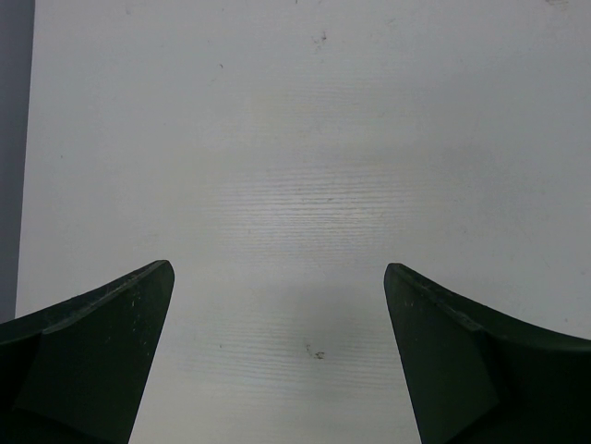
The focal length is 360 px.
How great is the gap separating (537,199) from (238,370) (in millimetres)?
282

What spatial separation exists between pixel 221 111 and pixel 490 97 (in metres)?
0.23

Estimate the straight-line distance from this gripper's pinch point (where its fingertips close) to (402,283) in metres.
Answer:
0.05

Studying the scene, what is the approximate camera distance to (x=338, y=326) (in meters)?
0.30

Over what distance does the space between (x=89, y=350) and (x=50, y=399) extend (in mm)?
15

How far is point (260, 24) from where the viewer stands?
1.063ft

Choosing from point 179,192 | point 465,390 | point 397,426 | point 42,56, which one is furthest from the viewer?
point 42,56

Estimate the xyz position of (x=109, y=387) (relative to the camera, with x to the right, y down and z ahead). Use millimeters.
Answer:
(-51, 44, 100)

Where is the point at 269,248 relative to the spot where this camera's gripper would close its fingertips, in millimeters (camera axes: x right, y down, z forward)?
(-14, 0, 159)

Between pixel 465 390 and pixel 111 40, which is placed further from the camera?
pixel 111 40

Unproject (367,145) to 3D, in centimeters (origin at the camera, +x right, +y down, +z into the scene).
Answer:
(6.4, -6.9, 30.5)

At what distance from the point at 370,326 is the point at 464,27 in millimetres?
263

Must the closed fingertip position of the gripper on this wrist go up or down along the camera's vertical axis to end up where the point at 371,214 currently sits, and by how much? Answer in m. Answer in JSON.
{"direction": "up", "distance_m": 0.028}

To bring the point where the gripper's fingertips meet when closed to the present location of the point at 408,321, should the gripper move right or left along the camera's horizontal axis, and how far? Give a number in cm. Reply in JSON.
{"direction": "right", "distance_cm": 4.5}

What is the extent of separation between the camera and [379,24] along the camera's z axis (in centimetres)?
31.1

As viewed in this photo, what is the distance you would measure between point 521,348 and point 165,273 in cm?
12.1

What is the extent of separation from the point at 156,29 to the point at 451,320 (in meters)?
0.36

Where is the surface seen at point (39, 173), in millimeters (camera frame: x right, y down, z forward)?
(-241, -52, 340)

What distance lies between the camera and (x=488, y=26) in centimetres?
30.0

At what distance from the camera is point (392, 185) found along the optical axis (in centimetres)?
30.0

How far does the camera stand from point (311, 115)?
31.2 cm

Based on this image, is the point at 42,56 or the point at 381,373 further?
the point at 42,56

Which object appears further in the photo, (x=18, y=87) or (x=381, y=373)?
(x=18, y=87)

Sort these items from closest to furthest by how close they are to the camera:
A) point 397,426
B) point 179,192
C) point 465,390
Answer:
1. point 465,390
2. point 397,426
3. point 179,192

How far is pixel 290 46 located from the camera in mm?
319

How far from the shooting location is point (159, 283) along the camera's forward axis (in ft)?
0.44

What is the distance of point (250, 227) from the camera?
311 mm
